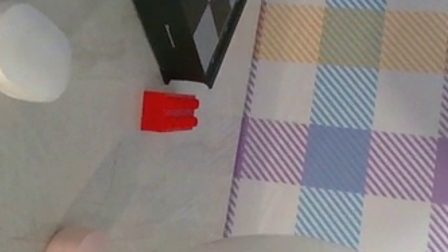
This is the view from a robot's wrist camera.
need width of the red block
A) 0.02 m
B) 0.03 m
C) 0.01 m
Answer:
B)
Compute the depth of the red block in camera coordinates.
A) 0.79 m
B) 0.42 m
Answer:
B)
